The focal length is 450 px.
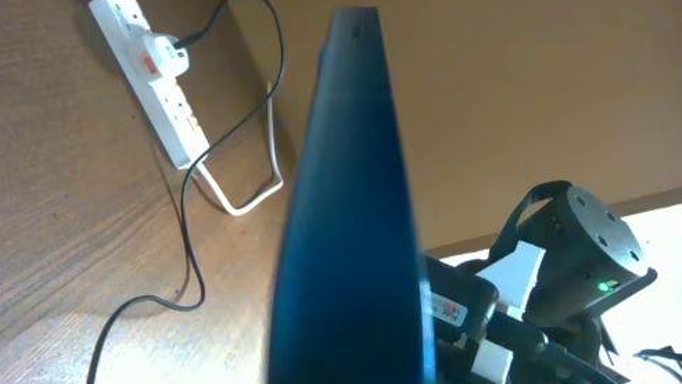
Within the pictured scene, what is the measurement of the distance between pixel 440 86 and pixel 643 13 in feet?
1.147

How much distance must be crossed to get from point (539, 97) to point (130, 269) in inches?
28.15

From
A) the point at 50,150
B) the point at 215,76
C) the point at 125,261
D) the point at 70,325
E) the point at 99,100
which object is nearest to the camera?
the point at 70,325

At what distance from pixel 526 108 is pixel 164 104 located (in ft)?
2.026

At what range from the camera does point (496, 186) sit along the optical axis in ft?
2.886

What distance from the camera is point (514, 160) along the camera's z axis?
854 millimetres

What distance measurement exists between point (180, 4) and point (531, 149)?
653mm

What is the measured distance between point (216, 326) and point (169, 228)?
0.127 metres

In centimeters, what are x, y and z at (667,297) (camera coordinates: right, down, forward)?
(181.5, 58.6, 240.3)

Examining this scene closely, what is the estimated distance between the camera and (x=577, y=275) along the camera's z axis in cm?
21.6

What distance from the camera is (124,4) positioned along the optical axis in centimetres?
51.7

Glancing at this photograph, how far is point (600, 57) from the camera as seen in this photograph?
761 mm

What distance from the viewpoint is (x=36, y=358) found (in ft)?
1.073

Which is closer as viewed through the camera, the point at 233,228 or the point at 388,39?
the point at 233,228

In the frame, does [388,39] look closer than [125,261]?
No

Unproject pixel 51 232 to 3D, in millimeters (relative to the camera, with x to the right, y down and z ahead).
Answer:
(-234, 33, 371)

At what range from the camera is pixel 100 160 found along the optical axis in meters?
0.445

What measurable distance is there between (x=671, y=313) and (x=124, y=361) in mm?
2951

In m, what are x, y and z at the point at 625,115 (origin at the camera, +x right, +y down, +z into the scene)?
(0.512, -0.137, 0.786)

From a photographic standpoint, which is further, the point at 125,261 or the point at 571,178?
the point at 571,178

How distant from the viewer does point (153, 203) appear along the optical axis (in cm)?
49.4

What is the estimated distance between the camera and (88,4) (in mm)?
500

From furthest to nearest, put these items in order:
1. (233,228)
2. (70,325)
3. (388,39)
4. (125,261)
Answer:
1. (388,39)
2. (233,228)
3. (125,261)
4. (70,325)
